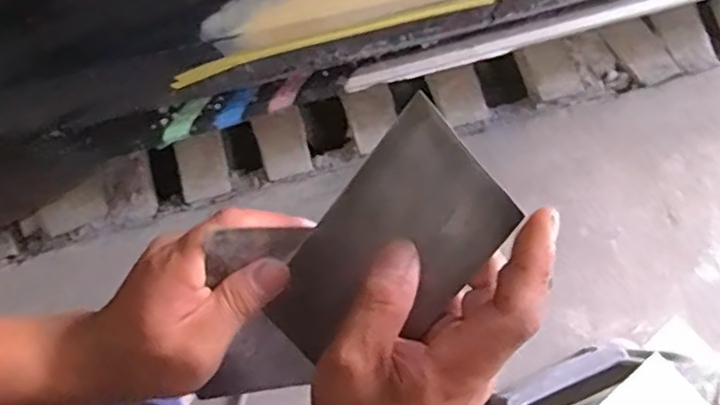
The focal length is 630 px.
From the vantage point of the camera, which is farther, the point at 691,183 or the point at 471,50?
the point at 691,183

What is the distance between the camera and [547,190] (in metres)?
1.40

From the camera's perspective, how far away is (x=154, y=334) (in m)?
0.29

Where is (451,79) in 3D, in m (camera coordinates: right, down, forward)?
(0.218, -0.295, 1.514)

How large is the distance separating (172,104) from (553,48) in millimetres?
925

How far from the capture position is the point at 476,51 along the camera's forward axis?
47.53 inches

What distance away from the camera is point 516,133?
1.46 meters

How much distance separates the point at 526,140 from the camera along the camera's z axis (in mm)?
1450

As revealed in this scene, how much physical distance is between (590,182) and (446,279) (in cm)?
123.3

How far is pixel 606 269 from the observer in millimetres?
1365

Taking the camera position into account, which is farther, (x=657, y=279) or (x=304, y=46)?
(x=657, y=279)

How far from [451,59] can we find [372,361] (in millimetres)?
1013

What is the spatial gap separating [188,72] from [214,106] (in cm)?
18.1

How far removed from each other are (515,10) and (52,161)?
35.13 inches

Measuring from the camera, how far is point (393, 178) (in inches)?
11.70

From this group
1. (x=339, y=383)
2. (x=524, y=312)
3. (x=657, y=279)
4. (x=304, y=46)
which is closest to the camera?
(x=524, y=312)

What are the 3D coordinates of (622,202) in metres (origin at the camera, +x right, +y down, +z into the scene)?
(0.584, 0.001, 1.406)

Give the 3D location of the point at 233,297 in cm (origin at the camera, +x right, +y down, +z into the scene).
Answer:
(-6.2, 4.7, 30.8)

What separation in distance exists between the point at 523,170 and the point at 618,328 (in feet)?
1.28

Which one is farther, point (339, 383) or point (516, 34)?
point (516, 34)

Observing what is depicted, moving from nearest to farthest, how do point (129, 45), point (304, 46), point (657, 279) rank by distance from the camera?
point (129, 45), point (304, 46), point (657, 279)

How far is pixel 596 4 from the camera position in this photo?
1.21m

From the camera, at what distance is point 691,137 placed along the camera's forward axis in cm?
146.9
